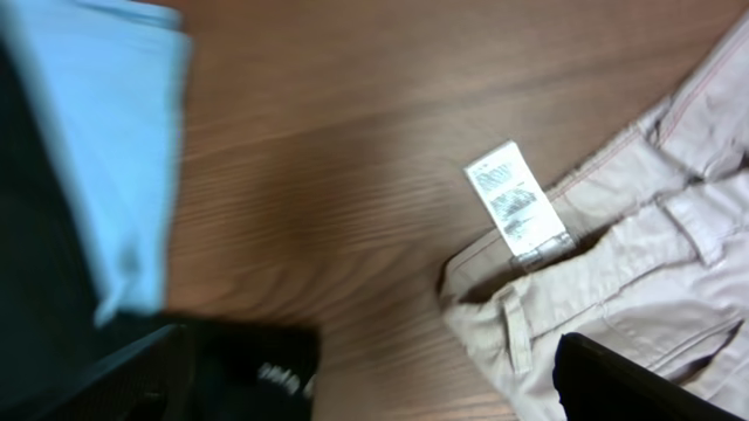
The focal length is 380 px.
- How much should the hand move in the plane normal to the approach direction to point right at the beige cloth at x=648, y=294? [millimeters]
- 186 millimeters to the right, 91 millimeters down
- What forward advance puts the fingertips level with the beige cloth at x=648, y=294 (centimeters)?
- approx. 13.5 centimeters
